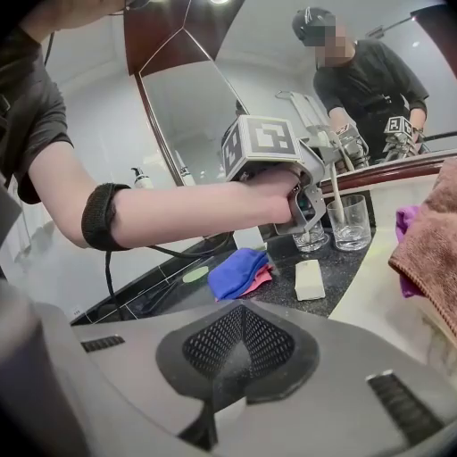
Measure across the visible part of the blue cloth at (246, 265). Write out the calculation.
Real size ≈ 15.2 cm
Edges: (213, 293), (264, 251)
Size in pixels = √((264 − 213)² + (293 − 251)²) = 66 px
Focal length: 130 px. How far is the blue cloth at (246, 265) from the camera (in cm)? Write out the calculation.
Distance = focal length × real size / size in pixels = 130 × 15.2 / 66 = 29.9 cm
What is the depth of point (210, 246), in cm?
58.9
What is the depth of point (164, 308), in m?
0.341
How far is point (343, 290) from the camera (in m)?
0.164
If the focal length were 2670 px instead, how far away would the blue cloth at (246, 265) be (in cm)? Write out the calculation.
Distance = focal length × real size / size in pixels = 2670 × 15.2 / 66 = 614.9 cm
